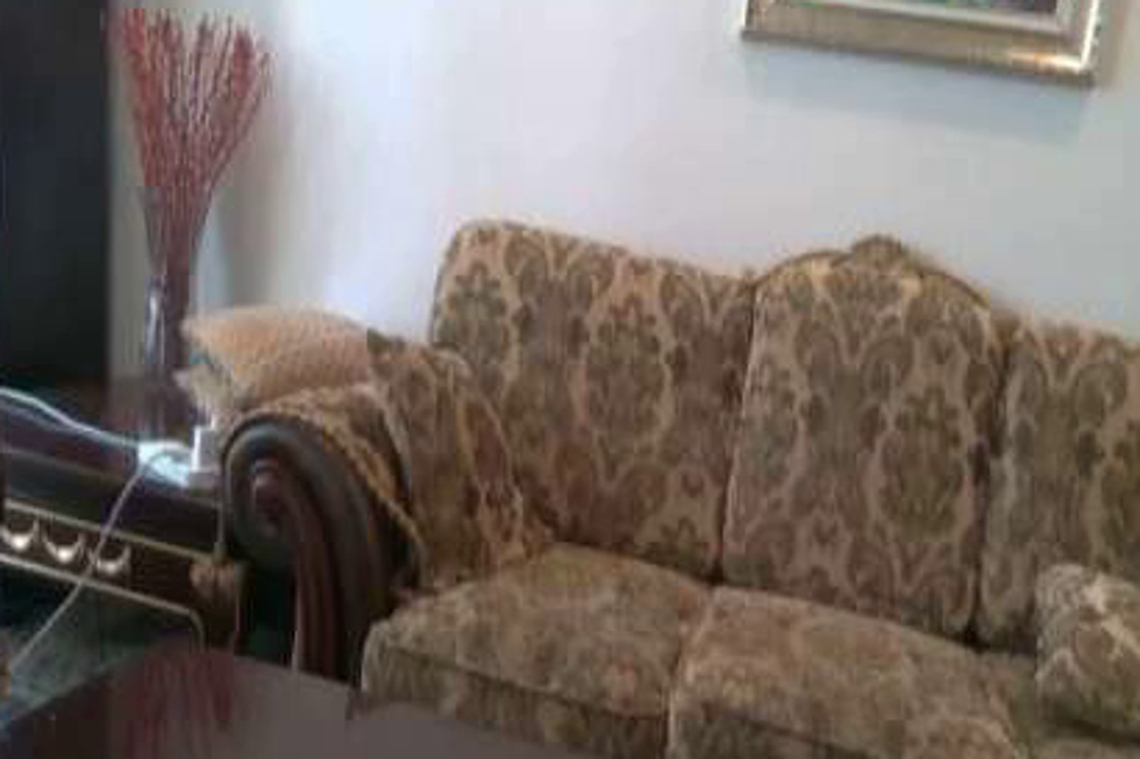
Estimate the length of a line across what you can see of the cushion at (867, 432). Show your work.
Physical size ≈ 52.5 cm
Edges: (739, 417), (988, 446)
Apparent size = sqrt((988 - 739)^2 + (446 - 417)^2) = 251 px
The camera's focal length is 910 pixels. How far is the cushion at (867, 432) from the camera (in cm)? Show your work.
Distance from the camera = focal length * physical size / apparent size = 910 * 52.5 / 251 = 190.3 cm
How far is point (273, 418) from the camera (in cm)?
162.3
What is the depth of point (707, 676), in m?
1.485
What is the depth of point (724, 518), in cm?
201.6
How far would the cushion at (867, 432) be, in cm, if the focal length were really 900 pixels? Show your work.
Distance from the camera = focal length * physical size / apparent size = 900 * 52.5 / 251 = 188.2 cm
